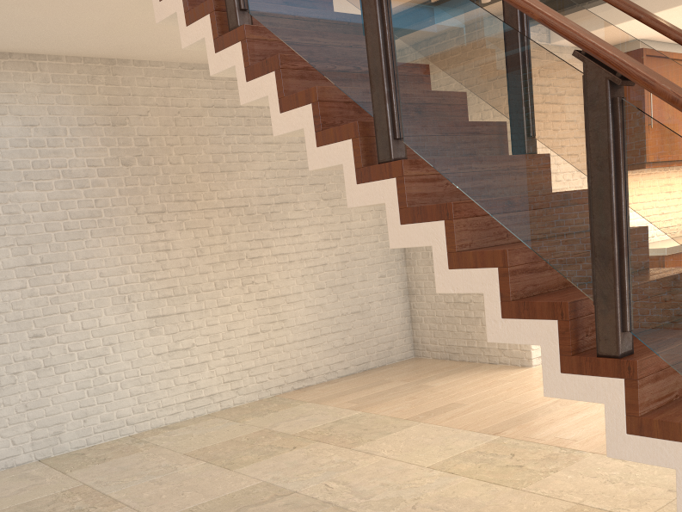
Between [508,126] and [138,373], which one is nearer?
[508,126]

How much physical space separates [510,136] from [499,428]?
2.71 metres

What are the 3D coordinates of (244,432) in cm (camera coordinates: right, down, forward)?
(-74, 133, 561)

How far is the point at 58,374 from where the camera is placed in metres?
5.64

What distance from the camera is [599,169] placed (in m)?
2.43

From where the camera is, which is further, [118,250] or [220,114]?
[220,114]

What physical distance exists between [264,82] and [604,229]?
1961 mm

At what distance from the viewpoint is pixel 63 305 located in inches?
225

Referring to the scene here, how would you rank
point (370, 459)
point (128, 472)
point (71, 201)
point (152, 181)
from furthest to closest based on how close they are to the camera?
point (152, 181)
point (71, 201)
point (128, 472)
point (370, 459)

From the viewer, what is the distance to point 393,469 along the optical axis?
14.2ft

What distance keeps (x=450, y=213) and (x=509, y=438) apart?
2268 mm

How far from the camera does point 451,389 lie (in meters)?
6.23

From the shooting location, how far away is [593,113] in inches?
95.8

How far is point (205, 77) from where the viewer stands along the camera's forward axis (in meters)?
6.57

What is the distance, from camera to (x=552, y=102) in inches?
102

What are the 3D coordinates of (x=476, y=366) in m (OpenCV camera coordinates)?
(1.31, 1.05, 7.09)

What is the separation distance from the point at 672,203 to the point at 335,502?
241 centimetres

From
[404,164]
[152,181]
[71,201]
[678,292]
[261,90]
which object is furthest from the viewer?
[152,181]

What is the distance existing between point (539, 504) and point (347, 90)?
84.2 inches

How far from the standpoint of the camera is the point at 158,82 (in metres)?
6.31

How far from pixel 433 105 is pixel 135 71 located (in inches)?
150

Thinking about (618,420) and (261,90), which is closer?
(618,420)

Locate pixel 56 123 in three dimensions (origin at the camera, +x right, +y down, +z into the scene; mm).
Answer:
(-2055, -930, 5787)
